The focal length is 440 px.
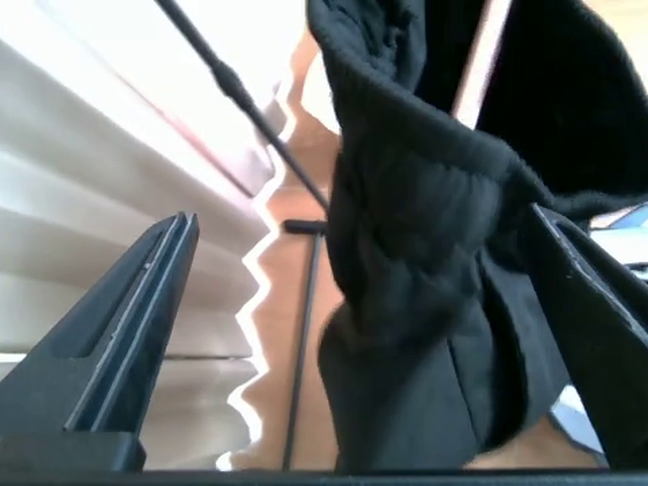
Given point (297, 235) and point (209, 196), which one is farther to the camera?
point (297, 235)

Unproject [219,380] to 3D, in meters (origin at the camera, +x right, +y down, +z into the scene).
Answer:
(-0.288, 0.380, 1.215)

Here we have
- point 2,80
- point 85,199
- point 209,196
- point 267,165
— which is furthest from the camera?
point 267,165

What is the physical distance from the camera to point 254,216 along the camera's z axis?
1.339 meters

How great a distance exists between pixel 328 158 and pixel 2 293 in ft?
3.424

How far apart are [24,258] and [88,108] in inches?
9.93

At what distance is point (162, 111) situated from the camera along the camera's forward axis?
0.878 metres

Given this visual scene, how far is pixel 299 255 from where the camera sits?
4.765ft

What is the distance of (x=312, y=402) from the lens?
51.67 inches

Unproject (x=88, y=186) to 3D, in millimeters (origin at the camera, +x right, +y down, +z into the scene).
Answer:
(-385, -92, 718)

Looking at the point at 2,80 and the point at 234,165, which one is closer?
the point at 2,80

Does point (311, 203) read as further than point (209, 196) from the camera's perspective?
Yes

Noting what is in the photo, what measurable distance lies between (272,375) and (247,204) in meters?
0.541

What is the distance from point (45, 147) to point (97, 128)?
0.351 ft

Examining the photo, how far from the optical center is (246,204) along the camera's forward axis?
4.198 feet

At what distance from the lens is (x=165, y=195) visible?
2.994ft

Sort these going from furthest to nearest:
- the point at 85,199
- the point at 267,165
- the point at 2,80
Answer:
1. the point at 267,165
2. the point at 85,199
3. the point at 2,80

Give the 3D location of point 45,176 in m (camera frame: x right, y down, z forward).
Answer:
(-0.407, -0.098, 0.639)

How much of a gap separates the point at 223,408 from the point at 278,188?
2.370ft

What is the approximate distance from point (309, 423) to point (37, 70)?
1100mm

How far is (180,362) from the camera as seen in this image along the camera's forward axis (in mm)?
1033

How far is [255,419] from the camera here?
135.5 centimetres

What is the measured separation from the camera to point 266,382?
1375 millimetres
